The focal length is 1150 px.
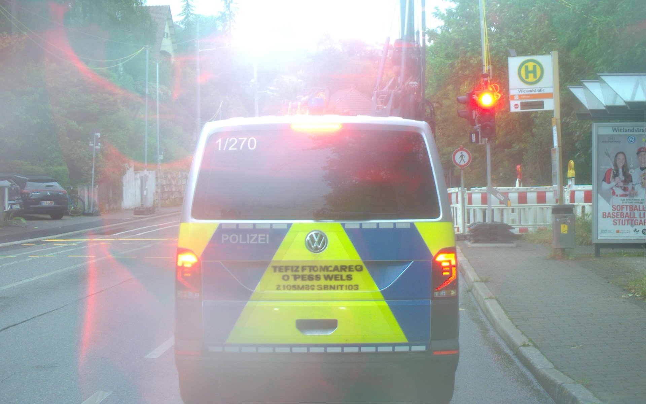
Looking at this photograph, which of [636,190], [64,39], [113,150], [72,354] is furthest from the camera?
[64,39]

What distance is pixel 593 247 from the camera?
21.7m

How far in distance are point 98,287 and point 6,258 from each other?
578 centimetres

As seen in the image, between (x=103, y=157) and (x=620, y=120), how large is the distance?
27.9 meters

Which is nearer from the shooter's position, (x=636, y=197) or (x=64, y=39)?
(x=636, y=197)

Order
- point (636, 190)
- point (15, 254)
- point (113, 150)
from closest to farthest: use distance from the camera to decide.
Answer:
point (636, 190) < point (15, 254) < point (113, 150)

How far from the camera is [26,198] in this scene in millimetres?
34853

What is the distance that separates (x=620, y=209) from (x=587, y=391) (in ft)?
38.3

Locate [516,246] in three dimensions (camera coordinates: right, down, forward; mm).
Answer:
(3744, 928, 22074)

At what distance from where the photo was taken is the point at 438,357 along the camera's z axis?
6.93 m

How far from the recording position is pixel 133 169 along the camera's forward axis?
148ft

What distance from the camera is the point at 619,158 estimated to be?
746 inches

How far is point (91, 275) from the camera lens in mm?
17501

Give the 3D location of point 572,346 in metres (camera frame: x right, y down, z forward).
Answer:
(2.22, 1.30, 10.17)

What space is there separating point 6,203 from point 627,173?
61.2ft

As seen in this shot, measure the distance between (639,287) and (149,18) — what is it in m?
51.8

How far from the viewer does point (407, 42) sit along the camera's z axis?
57601 mm

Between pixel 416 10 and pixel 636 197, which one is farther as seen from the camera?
pixel 416 10

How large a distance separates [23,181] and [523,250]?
1882cm

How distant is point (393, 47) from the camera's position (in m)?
57.4

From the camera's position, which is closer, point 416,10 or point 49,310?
point 49,310

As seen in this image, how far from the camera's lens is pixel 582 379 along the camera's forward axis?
8.46m

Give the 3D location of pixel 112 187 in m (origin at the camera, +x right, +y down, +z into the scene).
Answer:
(-7.81, -0.40, 43.14)
